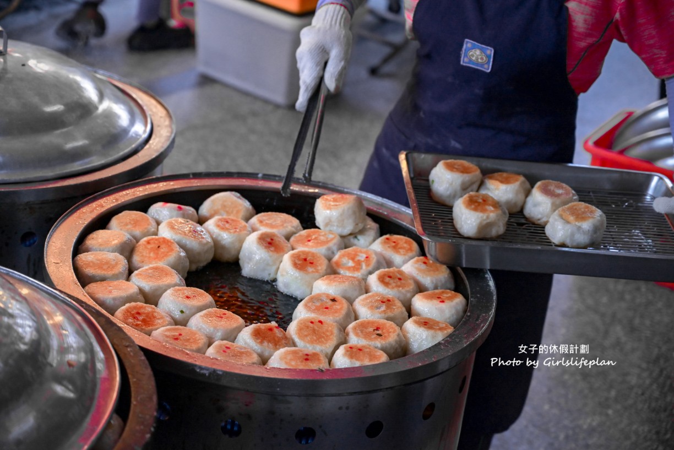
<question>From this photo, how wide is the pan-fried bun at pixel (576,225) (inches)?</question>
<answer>Approx. 2.9 in.</answer>
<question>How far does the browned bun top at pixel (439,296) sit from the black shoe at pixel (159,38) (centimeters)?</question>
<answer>Approx. 229.0 cm.</answer>
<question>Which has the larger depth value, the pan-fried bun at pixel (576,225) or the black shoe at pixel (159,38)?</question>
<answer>The black shoe.</answer>
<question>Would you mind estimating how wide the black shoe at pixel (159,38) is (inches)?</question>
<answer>Approx. 3.6 in.</answer>
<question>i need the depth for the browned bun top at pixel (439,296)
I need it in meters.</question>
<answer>Approx. 1.196 m.</answer>
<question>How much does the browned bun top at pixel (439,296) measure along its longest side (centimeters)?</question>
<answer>Approx. 5.5 cm.</answer>
